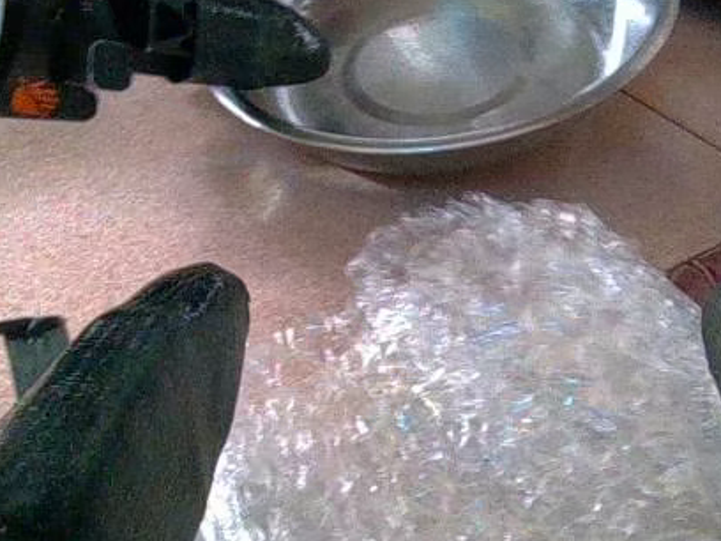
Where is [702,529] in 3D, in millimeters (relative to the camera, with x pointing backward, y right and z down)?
(-105, 53, 40)

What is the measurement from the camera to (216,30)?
0.663 feet

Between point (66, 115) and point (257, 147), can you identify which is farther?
point (257, 147)

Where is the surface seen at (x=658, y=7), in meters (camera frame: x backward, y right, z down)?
(-0.223, 0.098, -0.087)

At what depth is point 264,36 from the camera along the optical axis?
215 millimetres

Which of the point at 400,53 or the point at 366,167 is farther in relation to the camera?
the point at 400,53

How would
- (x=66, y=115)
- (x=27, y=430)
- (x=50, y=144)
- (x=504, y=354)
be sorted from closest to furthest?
(x=27, y=430) < (x=504, y=354) < (x=66, y=115) < (x=50, y=144)

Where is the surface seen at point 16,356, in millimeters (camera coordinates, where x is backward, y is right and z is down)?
(-173, -81, 20)

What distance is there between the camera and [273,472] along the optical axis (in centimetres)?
12.8

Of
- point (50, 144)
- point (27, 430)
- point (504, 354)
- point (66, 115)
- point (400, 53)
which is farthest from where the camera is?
point (400, 53)

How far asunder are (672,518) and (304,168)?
0.542ft

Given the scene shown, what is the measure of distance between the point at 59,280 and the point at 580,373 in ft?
0.458

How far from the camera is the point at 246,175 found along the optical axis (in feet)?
0.768

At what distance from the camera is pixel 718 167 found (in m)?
0.255

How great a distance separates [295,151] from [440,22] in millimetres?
91

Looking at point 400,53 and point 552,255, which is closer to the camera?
point 552,255

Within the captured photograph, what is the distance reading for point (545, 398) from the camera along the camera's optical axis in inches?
4.88

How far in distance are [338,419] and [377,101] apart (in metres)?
0.159

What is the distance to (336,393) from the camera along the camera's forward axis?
13.6 cm

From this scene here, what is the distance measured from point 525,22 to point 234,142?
0.398 feet

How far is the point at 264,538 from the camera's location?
0.120 m

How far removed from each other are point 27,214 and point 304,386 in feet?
0.397

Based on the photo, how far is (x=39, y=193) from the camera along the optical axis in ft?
0.732
